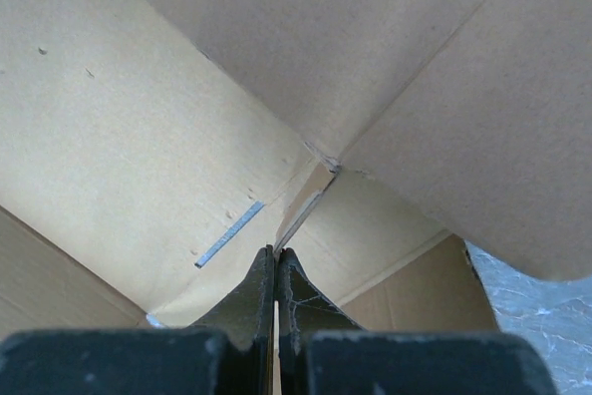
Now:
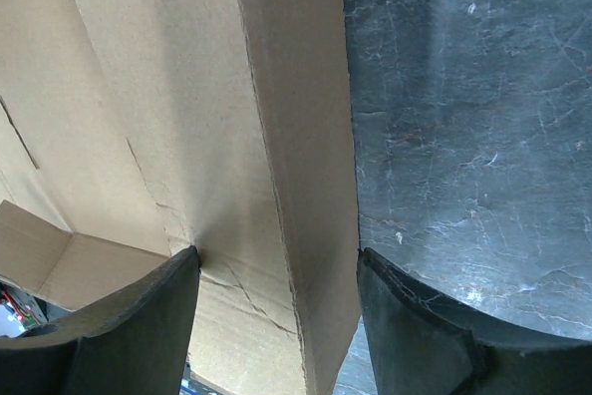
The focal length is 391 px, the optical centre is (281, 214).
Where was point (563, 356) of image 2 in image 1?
on the gripper
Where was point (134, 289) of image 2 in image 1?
on the gripper
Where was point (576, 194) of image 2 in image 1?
out of view
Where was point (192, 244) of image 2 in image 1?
moved
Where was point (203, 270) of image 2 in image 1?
moved
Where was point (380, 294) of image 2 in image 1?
on the gripper
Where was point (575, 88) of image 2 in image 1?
out of view
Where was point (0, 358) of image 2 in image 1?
on the gripper
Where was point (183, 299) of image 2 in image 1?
on the gripper
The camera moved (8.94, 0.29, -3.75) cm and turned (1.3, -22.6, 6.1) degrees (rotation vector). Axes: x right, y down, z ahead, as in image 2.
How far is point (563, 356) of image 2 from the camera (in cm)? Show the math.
Match in image 1: it moves with the camera, so can't triangulate
Depth ≈ 4.3 cm
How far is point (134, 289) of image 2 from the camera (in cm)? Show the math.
Match in image 1: it moves with the camera, so can't triangulate
Depth ≈ 10.2 cm
